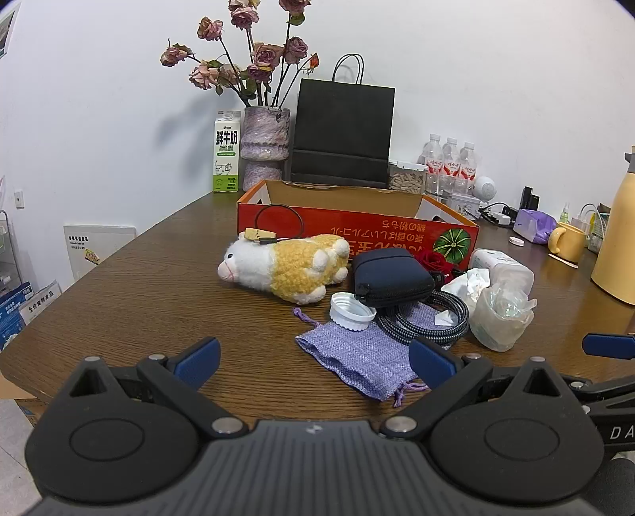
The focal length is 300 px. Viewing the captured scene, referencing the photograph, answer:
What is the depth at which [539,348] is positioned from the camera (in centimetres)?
23.5

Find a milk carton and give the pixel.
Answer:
[226, 153]

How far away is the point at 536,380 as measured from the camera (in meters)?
0.076

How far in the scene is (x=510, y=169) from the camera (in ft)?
2.728

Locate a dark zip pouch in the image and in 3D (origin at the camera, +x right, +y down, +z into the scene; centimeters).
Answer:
[391, 278], at (6.6, 1.1, 25.3)

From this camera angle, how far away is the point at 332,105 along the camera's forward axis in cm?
69.3

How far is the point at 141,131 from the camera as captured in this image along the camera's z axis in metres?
0.808

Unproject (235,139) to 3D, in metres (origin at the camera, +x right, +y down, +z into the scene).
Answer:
(-0.221, -0.346, 0.744)

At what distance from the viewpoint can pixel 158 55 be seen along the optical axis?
2.298ft

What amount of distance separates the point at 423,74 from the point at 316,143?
1.382ft

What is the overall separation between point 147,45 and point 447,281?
1121 millimetres

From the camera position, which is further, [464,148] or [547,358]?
[464,148]

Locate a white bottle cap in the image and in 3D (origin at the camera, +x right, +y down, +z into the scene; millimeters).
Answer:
[351, 312], at (30, 39, 245)

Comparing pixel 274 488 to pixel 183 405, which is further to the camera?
pixel 183 405

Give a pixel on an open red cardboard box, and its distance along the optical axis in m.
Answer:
(357, 230), 0.365 m

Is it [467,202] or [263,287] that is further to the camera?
[467,202]

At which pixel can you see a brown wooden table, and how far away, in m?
(159, 286), 0.295 m

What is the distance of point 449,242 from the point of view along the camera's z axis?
14.76 inches

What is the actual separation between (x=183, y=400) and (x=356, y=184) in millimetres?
754

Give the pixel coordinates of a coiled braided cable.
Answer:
(421, 322)

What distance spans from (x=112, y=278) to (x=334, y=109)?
25.62 inches

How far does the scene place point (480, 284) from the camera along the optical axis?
29.5 cm

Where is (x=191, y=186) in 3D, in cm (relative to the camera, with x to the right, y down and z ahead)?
(-40.4, -25.7, 88.8)
